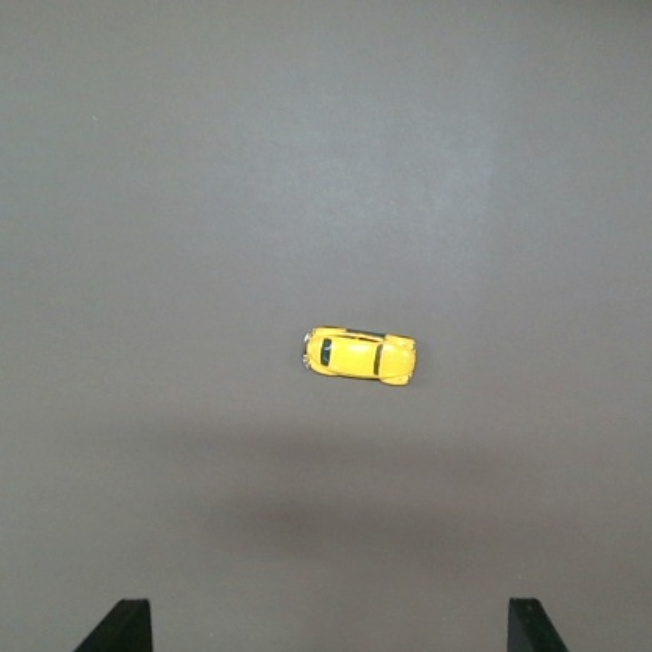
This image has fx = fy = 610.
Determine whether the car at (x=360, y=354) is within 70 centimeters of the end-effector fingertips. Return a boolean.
True
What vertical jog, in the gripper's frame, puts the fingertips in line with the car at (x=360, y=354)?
Up by 5.2 centimeters
